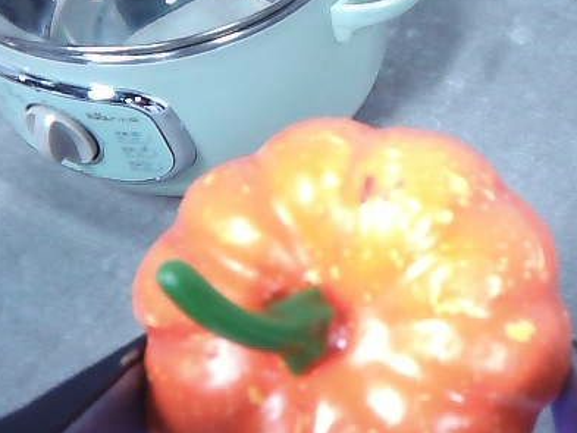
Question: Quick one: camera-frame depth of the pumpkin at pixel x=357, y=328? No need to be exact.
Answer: Approximately 0.10 metres.

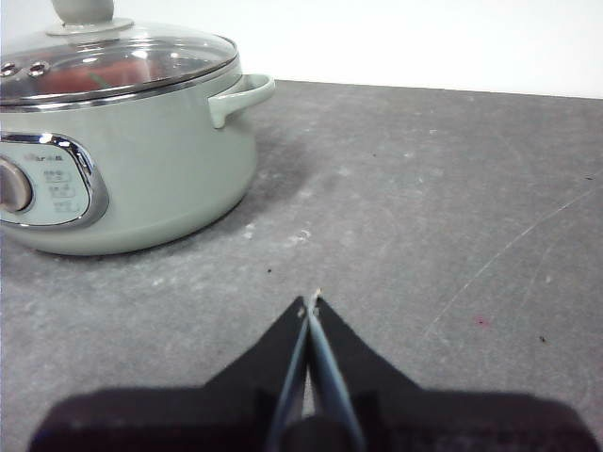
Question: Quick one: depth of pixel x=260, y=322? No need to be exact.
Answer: Approximately 0.29 metres.

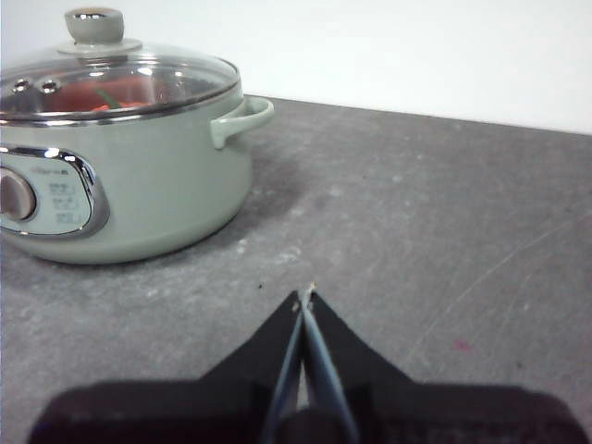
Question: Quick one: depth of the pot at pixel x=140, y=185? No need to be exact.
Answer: Approximately 0.32 metres.

